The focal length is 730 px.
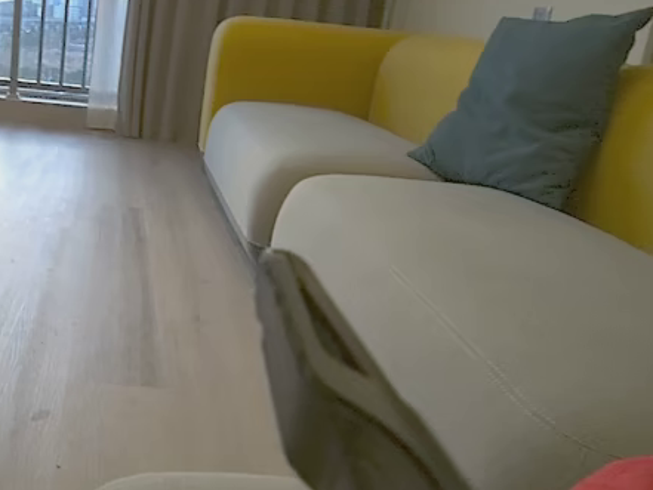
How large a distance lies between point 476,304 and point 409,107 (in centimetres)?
152.5

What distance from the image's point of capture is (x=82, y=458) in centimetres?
107.9

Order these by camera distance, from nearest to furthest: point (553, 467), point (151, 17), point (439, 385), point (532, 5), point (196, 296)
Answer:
1. point (553, 467)
2. point (439, 385)
3. point (196, 296)
4. point (532, 5)
5. point (151, 17)

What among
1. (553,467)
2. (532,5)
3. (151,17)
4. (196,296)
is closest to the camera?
(553,467)

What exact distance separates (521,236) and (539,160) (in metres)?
0.365

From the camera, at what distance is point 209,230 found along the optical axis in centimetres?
220.6

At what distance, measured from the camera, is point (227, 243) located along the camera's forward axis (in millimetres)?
2125

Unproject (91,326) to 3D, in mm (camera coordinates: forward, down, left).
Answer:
(1486, 177, 475)

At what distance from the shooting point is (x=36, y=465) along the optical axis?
1037 millimetres

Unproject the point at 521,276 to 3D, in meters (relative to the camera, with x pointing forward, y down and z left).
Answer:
(1.107, 0.037, -0.247)

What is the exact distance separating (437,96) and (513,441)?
159.4 centimetres

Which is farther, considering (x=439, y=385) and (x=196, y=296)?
(x=196, y=296)

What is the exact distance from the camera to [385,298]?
3.652 feet

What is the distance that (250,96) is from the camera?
2.785m

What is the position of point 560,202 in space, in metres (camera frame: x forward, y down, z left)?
(1.576, -0.088, -0.424)

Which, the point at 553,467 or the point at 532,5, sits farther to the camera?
the point at 532,5

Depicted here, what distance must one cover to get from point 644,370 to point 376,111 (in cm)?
194.7

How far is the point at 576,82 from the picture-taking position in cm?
160.1

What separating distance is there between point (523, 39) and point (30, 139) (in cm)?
204.1

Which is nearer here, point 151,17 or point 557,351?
point 557,351

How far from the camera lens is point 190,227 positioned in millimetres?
2201

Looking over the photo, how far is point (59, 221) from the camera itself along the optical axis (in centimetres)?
204.7

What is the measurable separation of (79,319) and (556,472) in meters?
1.020
